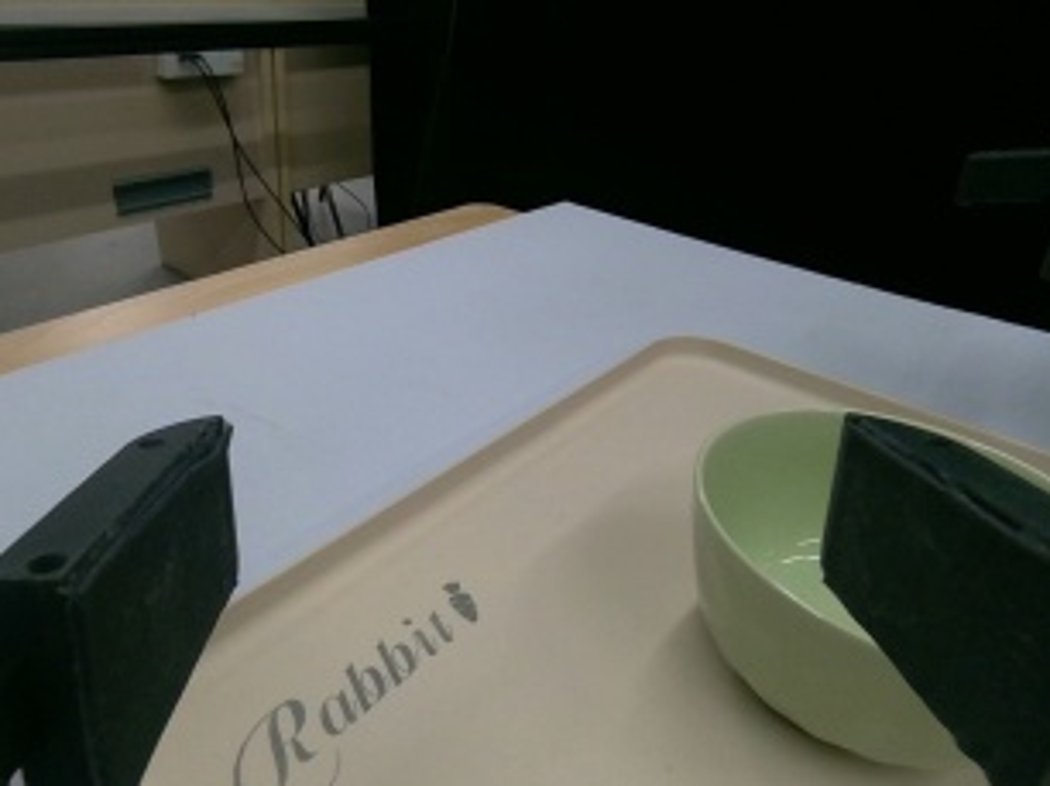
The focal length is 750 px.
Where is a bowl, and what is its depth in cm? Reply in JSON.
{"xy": [790, 640], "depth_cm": 18.5}
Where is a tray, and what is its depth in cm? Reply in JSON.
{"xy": [468, 674], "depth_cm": 23.3}
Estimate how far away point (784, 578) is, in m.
0.263
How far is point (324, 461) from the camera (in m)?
0.330
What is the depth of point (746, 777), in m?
0.207
